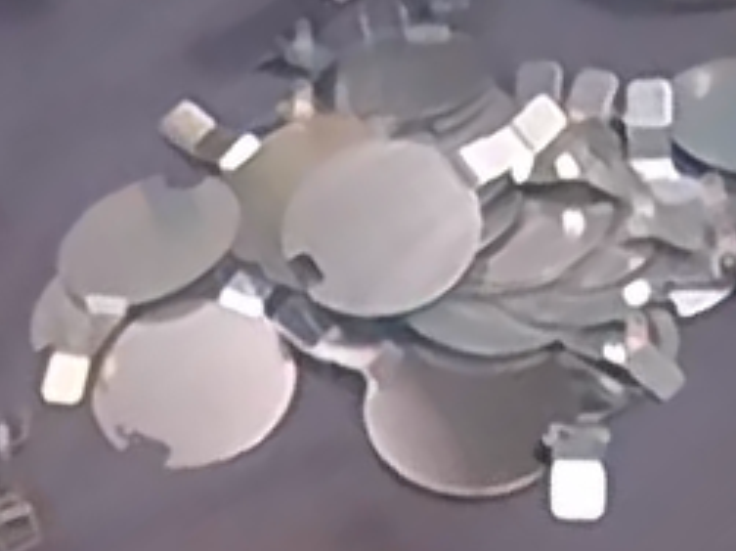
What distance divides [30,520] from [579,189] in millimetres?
178

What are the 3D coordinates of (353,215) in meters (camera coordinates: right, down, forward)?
(-0.004, -0.017, 0.502)

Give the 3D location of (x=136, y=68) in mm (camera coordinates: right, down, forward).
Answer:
(-75, -67, 581)

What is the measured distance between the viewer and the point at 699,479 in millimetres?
462

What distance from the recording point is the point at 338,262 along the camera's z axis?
0.499 meters

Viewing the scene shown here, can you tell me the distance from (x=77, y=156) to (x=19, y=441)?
108 mm

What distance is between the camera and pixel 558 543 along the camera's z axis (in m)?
0.452

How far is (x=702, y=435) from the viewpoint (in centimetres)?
47.1

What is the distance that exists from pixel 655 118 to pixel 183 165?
0.480ft

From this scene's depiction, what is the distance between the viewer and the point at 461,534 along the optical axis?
45.3cm

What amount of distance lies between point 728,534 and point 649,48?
0.643 ft

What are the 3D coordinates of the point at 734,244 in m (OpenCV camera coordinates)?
(0.104, -0.009, 0.505)

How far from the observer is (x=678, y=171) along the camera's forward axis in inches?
20.98

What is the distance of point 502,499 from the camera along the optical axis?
0.460m

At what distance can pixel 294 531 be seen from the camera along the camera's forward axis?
1.488ft

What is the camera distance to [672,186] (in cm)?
52.0
